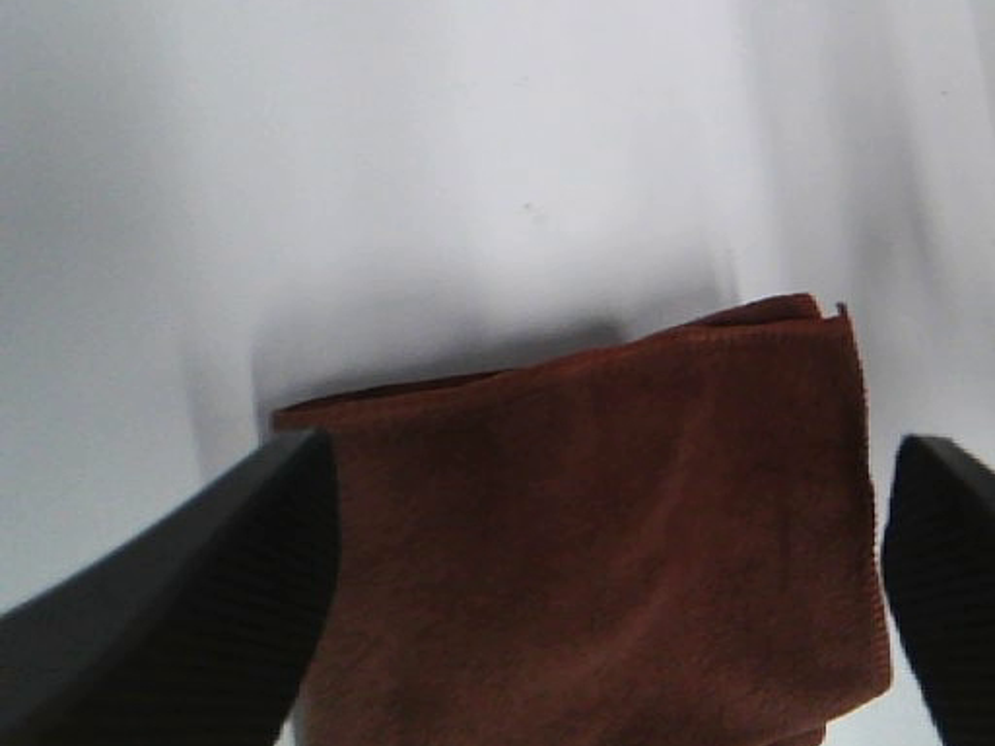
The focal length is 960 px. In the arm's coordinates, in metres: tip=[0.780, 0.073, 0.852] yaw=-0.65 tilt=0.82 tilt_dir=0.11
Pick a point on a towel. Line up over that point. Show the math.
Towel: pixel (607, 546)
Going straight down, the gripper lands at: (265, 457)
Gap right in the image ≈ 0.088 m
Gap up in the image ≈ -0.025 m
Image right, in the arm's axes = (cos(yaw), sin(yaw)) = (cos(-0.65), sin(-0.65)) = (0.796, -0.605)
Image up, in the arm's axes = (-sin(yaw), cos(yaw)) = (0.605, 0.796)
Move = gap right × image right + gap up × image up = 0.088 × (0.796, -0.605) + (-0.025) × (0.605, 0.796) = (0.055, -0.073) m
New position = tip + move = (0.780, 0.073) + (0.055, -0.073) = (0.835, 0.000) m
Distance to move = √(0.055² + (-0.073)²) = 0.091 m
Lined up before moving (within 0.02 m)? 0.091 ≥ 0.02, so no
